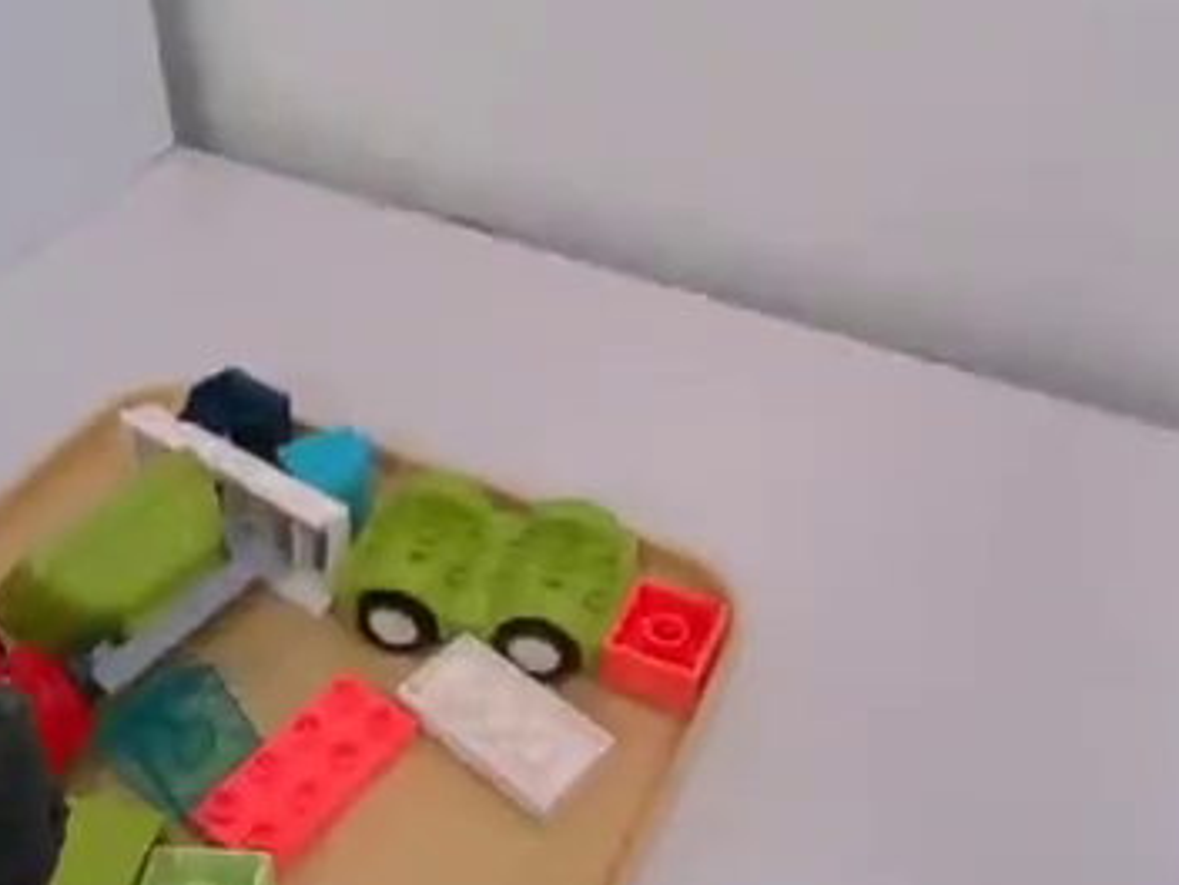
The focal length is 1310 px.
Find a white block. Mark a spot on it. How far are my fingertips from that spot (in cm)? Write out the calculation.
Where the fingertips would meet: at (688, 752), depth ~ 9.5 cm
White block: at (507, 725), depth ~ 40.5 cm
Forward = object depth - fingertip depth = 40.5 - 9.5 = 31.0 cm
Right of the fingertips ~ -5.5 cm
Down from the fingertips ~ 10.4 cm
Straight-line distance = sqrt(forward**2 + right**2 + down**2) = sqrt(31.0**2 + (-5.5)**2 + 10.4**2) = 33.2 cm
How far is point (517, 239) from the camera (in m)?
0.686
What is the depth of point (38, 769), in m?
0.094
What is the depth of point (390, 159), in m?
0.692
